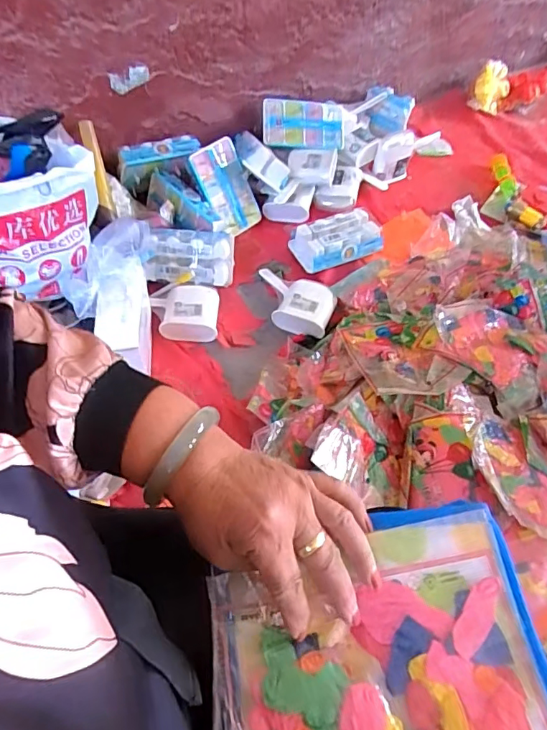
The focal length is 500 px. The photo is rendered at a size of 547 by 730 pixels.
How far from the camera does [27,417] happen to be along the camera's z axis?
320 mm

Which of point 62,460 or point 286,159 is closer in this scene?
point 62,460

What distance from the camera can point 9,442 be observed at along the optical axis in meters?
0.238

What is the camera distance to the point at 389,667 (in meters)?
0.302

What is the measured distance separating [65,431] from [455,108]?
147.2 cm

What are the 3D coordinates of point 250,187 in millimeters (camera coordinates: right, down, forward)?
(-48, -379, 1078)

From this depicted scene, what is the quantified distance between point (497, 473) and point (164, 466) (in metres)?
0.563

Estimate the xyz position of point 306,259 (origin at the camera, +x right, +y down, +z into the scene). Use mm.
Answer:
(67, -215, 1031)

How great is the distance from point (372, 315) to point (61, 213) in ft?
1.840

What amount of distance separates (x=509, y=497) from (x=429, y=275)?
1.614 feet

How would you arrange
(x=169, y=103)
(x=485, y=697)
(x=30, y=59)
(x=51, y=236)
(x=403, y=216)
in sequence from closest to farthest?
1. (x=485, y=697)
2. (x=51, y=236)
3. (x=30, y=59)
4. (x=169, y=103)
5. (x=403, y=216)

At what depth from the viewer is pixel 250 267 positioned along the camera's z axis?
3.488 ft

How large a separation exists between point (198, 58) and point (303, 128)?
0.881ft

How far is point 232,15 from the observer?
93.8 cm

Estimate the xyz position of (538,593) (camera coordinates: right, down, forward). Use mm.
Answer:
(345, 298, 655)

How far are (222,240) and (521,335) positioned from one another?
1.882 ft

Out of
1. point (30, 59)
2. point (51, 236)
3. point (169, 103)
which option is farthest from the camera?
point (169, 103)

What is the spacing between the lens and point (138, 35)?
0.893 m

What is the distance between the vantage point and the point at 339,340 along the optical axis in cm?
92.7

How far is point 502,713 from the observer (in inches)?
11.27

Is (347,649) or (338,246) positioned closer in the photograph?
(347,649)

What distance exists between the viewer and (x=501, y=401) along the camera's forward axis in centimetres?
81.4

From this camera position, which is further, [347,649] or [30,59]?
[30,59]
